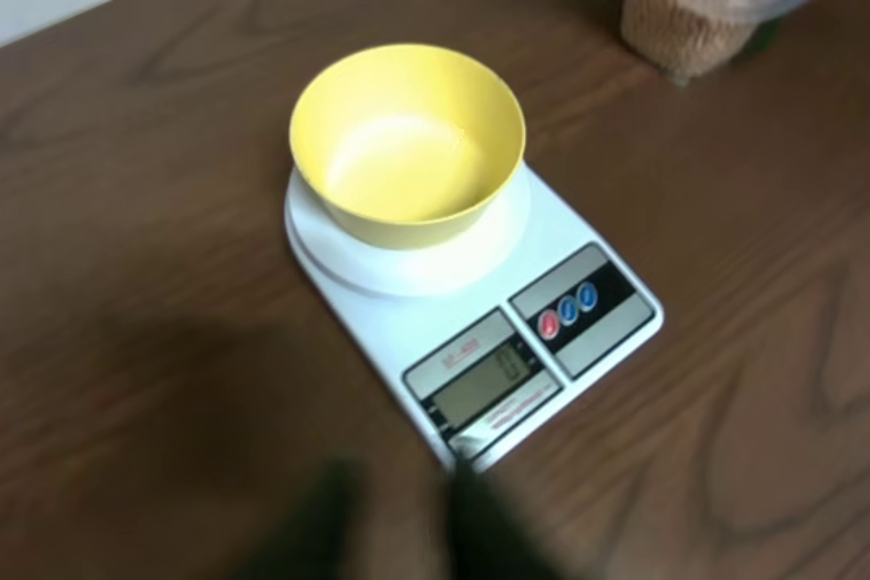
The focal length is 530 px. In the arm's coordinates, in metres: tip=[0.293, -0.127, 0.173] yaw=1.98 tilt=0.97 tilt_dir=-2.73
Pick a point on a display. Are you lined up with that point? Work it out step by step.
Display: pixel (498, 372)
Where the gripper would land if it went straight down: (397, 541)
Offset right in the picture ≈ 0.052 m
Offset up in the picture ≈ 0.079 m
Picture right, in the arm's axes = (cos(yaw), sin(yaw)) = (cos(1.98), sin(1.98)) = (-0.398, 0.917)
Picture up, in the arm's axes = (-sin(yaw), cos(yaw)) = (-0.917, -0.398)
Move = offset right × picture right + offset up × picture up = 0.052 × (-0.398, 0.917) + 0.079 × (-0.917, -0.398) = (-0.093, 0.016) m
New position = tip + move = (0.293, -0.127) + (-0.093, 0.016) = (0.200, -0.111) m
Length of the move = √((-0.093)² + 0.016²) = 0.094 m
Lined up (within 0.02 m)? 0.094 ≥ 0.02, so no
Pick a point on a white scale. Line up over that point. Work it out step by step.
White scale: pixel (495, 316)
Where the gripper would land if it went straight down: (397, 541)
Offset right in the picture ≈ 0.052 m
Offset up in the picture ≈ 0.109 m
Picture right, in the arm's axes = (cos(yaw), sin(yaw)) = (cos(1.98), sin(1.98)) = (-0.398, 0.917)
Picture up, in the arm's axes = (-sin(yaw), cos(yaw)) = (-0.917, -0.398)
Move = offset right × picture right + offset up × picture up = 0.052 × (-0.398, 0.917) + 0.109 × (-0.917, -0.398) = (-0.121, 0.004) m
New position = tip + move = (0.293, -0.127) + (-0.121, 0.004) = (0.172, -0.123) m
Length of the move = √((-0.121)² + 0.004²) = 0.121 m
Lined up already (within 0.02 m)? 0.121 ≥ 0.02, so no
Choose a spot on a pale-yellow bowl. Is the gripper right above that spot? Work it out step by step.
Pale-yellow bowl: pixel (408, 121)
Where the gripper would land if it went straight down: (397, 541)
Offset right in the picture ≈ 0.005 m
Offset up in the picture ≈ 0.219 m
Picture right, in the arm's axes = (cos(yaw), sin(yaw)) = (cos(1.98), sin(1.98)) = (-0.398, 0.917)
Picture up, in the arm's axes = (-sin(yaw), cos(yaw)) = (-0.917, -0.398)
Move = offset right × picture right + offset up × picture up = 0.005 × (-0.398, 0.917) + 0.219 × (-0.917, -0.398) = (-0.203, -0.083) m
New position = tip + move = (0.293, -0.127) + (-0.203, -0.083) = (0.090, -0.210) m
Length of the move = √((-0.203)² + (-0.083)²) = 0.219 m
Lined up (within 0.02 m)? 0.219 ≥ 0.02, so no
